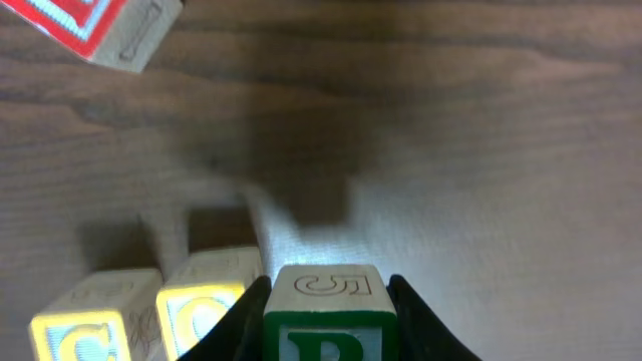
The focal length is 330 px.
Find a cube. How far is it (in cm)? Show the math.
Position in the image: (331, 315)
Endpoints: (264, 312), (395, 312)
Size in pixels = 395 − 264 = 131 px
Real size ≈ 3.1 cm
Depth = focal length × real size / size in pixels = 330 × 3.1 / 131 = 7.8 cm
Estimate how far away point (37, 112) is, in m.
0.121
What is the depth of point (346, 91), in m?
0.124
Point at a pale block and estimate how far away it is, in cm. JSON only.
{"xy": [202, 291], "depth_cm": 10.5}
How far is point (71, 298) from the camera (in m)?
0.115
